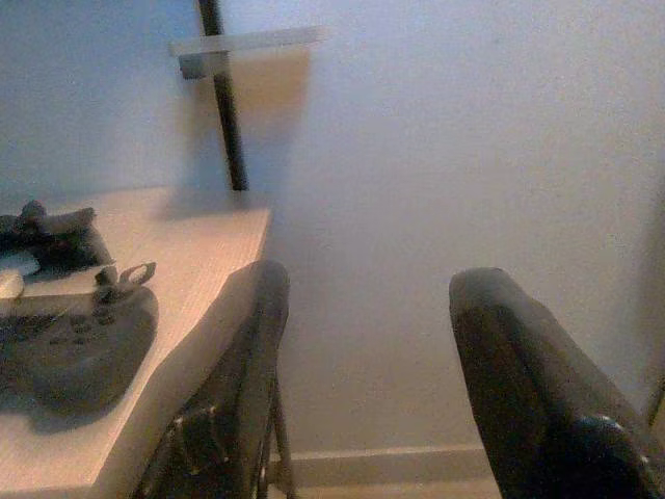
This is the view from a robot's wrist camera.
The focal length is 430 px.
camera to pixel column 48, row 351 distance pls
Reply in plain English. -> About 9.6 inches from the camera.
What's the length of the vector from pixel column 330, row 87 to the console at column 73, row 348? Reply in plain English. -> Somewhere around 17.3 inches.
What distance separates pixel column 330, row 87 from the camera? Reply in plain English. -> Somewhere near 22.0 inches.
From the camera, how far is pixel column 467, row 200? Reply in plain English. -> Around 25.1 inches.
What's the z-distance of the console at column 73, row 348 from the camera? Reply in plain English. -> It's 9.6 inches away.
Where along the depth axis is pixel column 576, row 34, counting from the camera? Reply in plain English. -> 20.6 inches or so.
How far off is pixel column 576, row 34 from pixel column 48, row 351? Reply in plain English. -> It's about 25.0 inches.
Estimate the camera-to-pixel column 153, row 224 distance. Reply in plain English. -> I'd estimate 19.8 inches.
